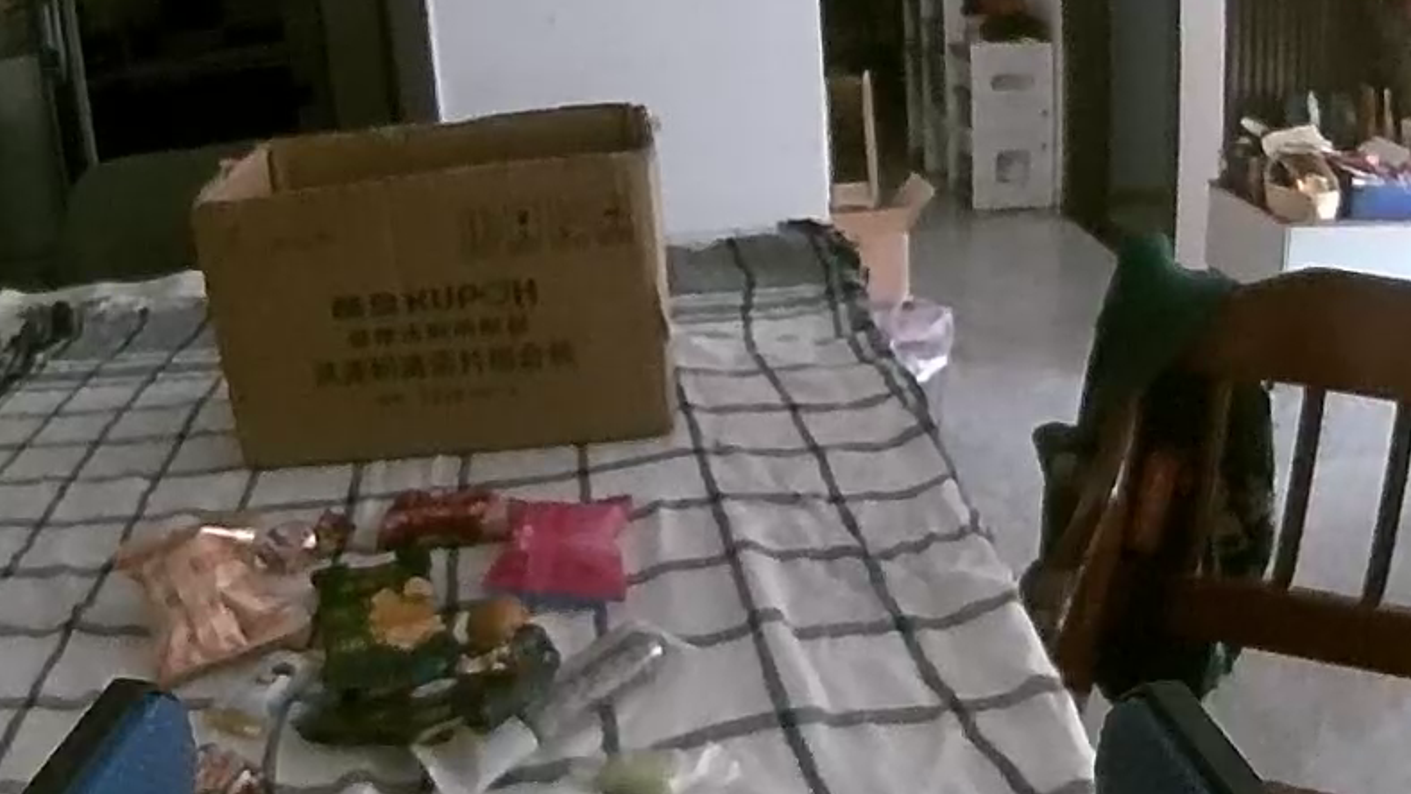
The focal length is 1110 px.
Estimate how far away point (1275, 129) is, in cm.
220.1
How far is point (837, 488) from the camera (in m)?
0.51
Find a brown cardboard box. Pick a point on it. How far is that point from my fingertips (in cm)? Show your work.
Where the fingertips would meet: pixel (657, 663), depth ≈ 12.9 cm
Brown cardboard box: pixel (466, 284), depth ≈ 53.5 cm
Ahead = object depth - fingertip depth = 53.5 - 12.9 = 40.6 cm
Right of the fingertips ≈ -9.0 cm
Down from the fingertips ≈ -7.3 cm
Straight-line distance = √(ahead² + right² + down²) = √(40.6² + (-9.0)² + (-7.3)²) = 42.2 cm
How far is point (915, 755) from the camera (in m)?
0.33
